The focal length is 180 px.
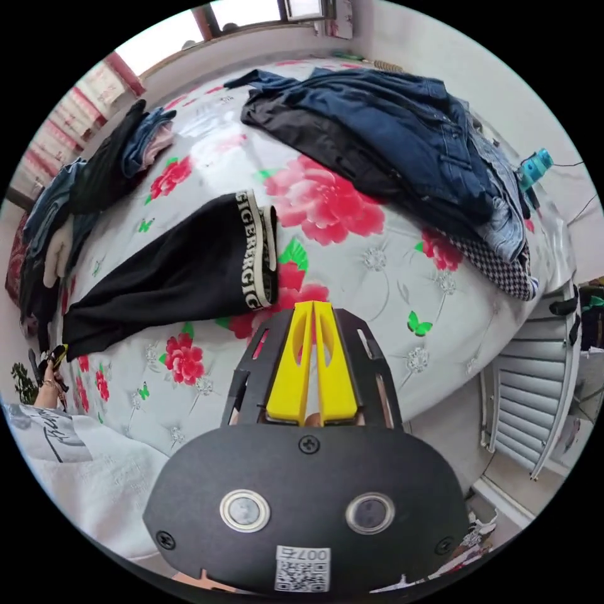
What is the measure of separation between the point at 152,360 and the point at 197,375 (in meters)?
0.119

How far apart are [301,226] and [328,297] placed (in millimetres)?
127

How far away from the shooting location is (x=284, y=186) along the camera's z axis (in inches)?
11.14

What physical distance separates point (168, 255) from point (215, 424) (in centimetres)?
30.8

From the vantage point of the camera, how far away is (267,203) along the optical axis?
0.281 m

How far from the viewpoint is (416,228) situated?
25.4 cm

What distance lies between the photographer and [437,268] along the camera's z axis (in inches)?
9.61

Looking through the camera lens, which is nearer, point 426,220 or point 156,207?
point 426,220

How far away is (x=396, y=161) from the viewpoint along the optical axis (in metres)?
0.202

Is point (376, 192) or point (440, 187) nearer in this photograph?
point (440, 187)

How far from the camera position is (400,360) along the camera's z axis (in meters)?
0.230

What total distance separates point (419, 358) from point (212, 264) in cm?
35.8

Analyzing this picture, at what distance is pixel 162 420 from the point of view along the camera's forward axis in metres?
0.244

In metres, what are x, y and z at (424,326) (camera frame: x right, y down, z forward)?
(0.189, 0.029, 0.235)

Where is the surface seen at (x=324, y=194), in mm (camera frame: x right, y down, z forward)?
(39, -202, 274)

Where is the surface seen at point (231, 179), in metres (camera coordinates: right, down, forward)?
(-0.149, -0.270, 0.296)

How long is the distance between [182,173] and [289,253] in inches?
15.77

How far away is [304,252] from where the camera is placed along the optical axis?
0.866 ft

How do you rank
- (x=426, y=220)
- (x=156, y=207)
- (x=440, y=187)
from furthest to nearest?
(x=156, y=207) → (x=426, y=220) → (x=440, y=187)

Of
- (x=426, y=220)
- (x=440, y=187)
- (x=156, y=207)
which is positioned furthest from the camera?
(x=156, y=207)

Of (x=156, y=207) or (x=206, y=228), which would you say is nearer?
(x=206, y=228)

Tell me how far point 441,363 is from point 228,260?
0.375m

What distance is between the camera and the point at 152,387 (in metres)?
0.256
